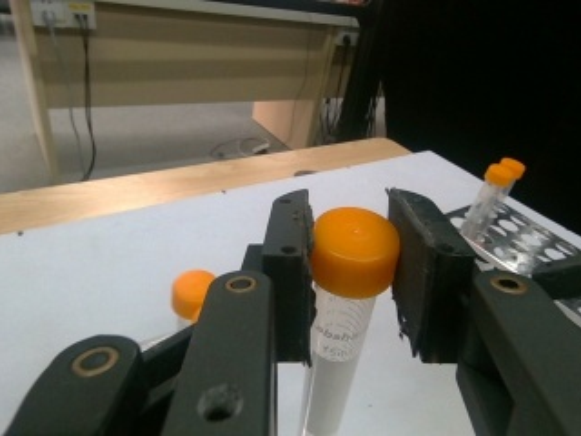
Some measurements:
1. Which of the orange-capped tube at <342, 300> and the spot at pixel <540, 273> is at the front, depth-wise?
It looks like the orange-capped tube at <342, 300> is nearer.
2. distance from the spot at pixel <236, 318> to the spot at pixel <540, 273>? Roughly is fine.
roughly 219 mm
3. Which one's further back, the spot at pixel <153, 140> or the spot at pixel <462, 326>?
The spot at pixel <153, 140> is the farther one.
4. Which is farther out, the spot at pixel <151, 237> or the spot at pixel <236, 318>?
I think the spot at pixel <151, 237>.
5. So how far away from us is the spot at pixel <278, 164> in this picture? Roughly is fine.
The spot at pixel <278, 164> sits about 591 mm away.
